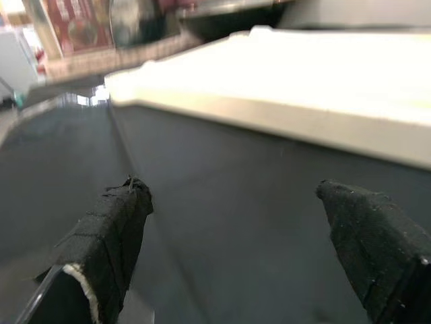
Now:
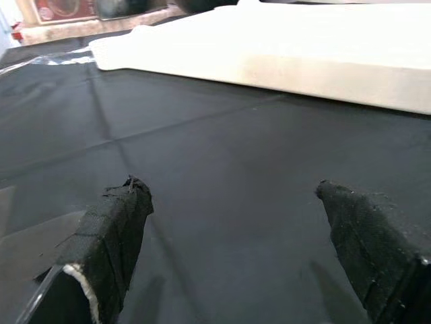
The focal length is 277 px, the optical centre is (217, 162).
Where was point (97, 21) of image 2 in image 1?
[114, 53]
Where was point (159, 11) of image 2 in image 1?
[173, 38]
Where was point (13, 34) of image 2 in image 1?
[38, 68]
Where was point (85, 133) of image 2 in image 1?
[104, 175]
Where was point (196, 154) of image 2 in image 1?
[217, 199]
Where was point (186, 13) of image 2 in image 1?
[198, 41]
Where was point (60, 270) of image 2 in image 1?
on the gripper
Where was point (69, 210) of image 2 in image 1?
hidden
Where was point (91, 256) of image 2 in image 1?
on the gripper
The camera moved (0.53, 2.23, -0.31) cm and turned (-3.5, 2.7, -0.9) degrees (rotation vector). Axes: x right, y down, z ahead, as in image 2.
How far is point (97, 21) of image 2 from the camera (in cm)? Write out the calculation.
In image 1: (114, 53)
Lens distortion: small
With the camera's turn undone = (114, 53) rotated by (3.5, -2.7, 0.9) degrees = (98, 29)
Shift in y = 29 - 21 = 8 px, too small to triangulate
Estimated depth: about 91.6 cm
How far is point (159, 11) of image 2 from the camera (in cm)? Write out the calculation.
In image 1: (173, 38)
Lens distortion: small
With the camera's turn undone = (173, 38) rotated by (3.5, -2.7, 0.9) degrees = (160, 15)
Shift in y = 15 - 11 = 4 px, too small to triangulate
Estimated depth: about 98.7 cm
